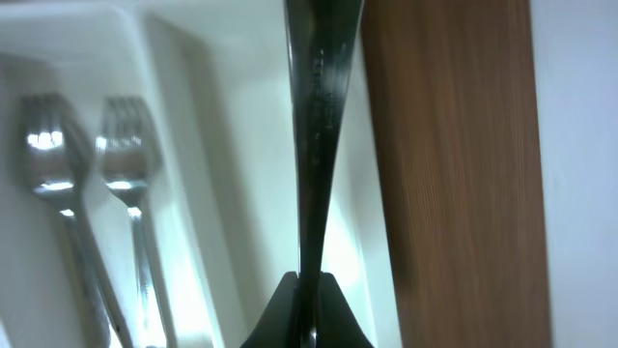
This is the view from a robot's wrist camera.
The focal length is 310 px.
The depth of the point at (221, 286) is 23.2 cm.
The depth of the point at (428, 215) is 27.4 cm.
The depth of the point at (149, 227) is 21.7 cm.
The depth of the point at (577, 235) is 27.1 cm.
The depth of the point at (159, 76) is 17.6 cm.
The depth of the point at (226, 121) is 22.2 cm.
